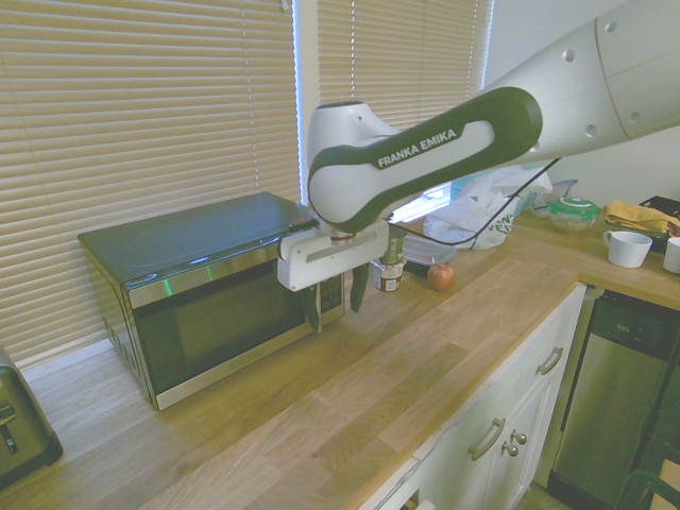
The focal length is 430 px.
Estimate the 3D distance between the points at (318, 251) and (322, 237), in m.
0.02
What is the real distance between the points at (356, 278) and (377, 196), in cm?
29.6
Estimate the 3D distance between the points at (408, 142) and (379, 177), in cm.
4.6
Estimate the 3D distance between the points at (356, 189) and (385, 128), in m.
0.14
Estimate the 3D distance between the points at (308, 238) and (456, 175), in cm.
26.6
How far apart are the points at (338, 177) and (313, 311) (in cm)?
28.1
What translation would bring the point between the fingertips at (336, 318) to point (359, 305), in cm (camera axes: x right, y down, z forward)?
4.1, -2.1, 1.1
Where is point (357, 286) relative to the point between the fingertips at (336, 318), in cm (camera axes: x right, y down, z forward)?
3.6, -5.5, -0.6
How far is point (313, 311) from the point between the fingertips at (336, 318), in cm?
7.0
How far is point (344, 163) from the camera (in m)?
0.45
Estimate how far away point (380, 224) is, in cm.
67.1
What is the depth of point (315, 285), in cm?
65.0
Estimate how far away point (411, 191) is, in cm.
42.2
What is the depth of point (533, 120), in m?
0.35
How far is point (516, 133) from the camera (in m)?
0.36
